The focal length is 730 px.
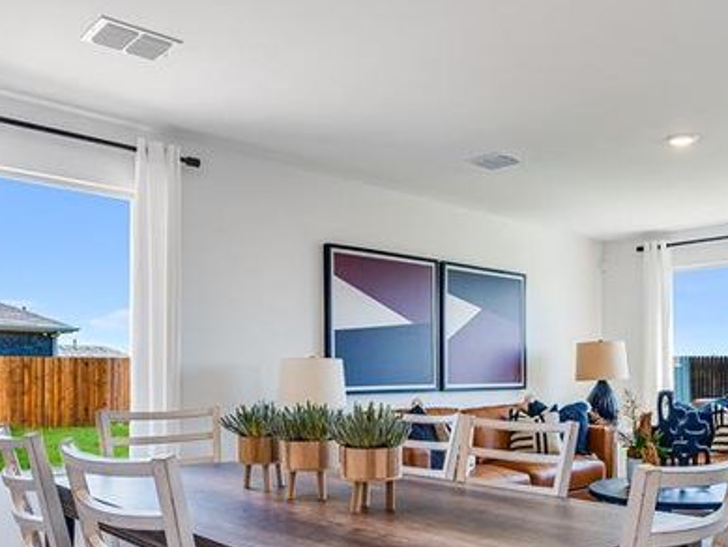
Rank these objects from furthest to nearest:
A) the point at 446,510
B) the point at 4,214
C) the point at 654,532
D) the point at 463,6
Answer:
the point at 4,214 > the point at 463,6 > the point at 446,510 > the point at 654,532

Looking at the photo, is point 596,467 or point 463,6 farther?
point 596,467

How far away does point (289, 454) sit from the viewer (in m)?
1.91

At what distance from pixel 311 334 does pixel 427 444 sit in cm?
247

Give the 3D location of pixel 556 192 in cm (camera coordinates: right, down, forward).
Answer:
(142, -57, 524)

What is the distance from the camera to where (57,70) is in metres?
3.57

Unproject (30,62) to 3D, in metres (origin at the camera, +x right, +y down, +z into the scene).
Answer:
(-1.34, -0.84, 3.50)

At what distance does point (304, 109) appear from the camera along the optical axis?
386cm

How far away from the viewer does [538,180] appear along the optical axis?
497 cm

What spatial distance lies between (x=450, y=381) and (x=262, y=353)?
1629mm

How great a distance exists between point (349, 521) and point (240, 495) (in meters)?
0.50

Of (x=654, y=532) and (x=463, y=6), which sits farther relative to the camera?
(x=463, y=6)

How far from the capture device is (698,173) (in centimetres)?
457

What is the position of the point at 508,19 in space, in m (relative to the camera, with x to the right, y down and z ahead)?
(0.55, -0.91, 2.78)

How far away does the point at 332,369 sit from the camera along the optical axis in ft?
13.6

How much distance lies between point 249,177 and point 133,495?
107 inches

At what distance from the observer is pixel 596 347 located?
19.2 feet

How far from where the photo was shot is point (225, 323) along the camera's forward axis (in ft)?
14.5

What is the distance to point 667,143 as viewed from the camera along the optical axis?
404 centimetres

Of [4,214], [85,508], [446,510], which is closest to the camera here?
[85,508]

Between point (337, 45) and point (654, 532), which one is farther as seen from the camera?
point (337, 45)

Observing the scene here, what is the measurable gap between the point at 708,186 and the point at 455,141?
1973 millimetres

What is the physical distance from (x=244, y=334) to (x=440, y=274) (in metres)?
1.71
